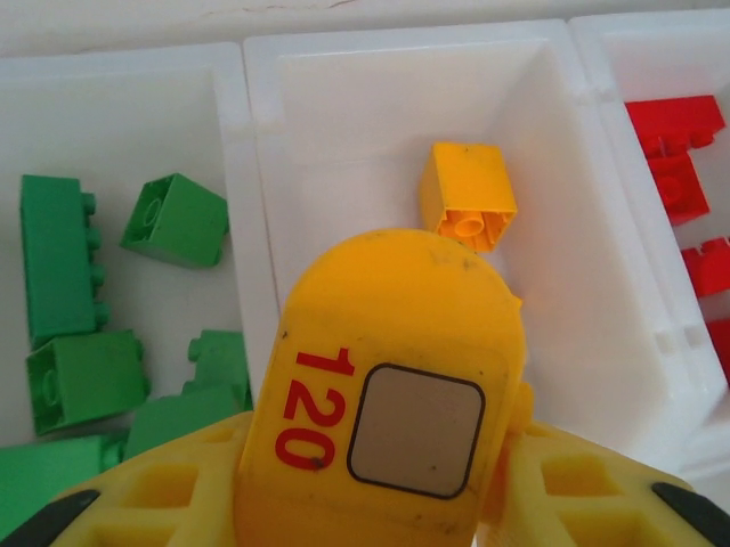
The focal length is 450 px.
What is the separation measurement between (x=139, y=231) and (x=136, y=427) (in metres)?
0.088

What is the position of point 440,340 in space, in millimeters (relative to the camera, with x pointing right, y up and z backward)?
(11, -10, -64)

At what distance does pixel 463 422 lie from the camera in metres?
0.063

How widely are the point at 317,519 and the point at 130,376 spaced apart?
13.7 centimetres

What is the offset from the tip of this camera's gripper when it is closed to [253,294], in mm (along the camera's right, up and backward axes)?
(-34, 29, -36)

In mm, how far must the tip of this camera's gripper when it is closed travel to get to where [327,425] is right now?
33

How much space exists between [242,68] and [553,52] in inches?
4.50

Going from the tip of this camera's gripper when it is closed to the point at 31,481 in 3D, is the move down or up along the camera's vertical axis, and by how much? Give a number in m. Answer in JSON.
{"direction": "down", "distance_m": 0.035}

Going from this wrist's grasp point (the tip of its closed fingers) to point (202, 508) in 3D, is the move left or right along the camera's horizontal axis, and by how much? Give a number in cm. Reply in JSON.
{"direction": "left", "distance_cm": 2.3}

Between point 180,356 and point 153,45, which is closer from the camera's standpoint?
point 180,356

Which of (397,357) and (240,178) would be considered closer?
(397,357)

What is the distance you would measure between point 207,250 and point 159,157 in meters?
0.042

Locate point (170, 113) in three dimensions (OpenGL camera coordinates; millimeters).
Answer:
(-71, 58, -162)

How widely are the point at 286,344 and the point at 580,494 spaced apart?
0.047 meters

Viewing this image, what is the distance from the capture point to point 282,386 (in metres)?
0.064

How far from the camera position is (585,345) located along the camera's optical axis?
0.562 ft

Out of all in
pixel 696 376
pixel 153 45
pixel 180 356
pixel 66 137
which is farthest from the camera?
pixel 153 45

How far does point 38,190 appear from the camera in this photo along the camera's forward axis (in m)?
0.168

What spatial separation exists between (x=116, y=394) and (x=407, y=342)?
0.476 feet

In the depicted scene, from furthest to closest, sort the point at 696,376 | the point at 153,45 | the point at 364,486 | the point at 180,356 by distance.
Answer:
the point at 153,45, the point at 180,356, the point at 696,376, the point at 364,486

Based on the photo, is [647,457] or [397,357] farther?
[647,457]

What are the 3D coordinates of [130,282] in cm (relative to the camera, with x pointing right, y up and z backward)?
(-10.5, -0.4, -19.9)

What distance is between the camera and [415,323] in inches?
2.55

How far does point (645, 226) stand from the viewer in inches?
5.96

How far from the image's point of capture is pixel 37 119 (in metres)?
0.153

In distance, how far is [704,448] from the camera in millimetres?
168

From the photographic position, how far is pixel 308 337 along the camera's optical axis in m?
0.065
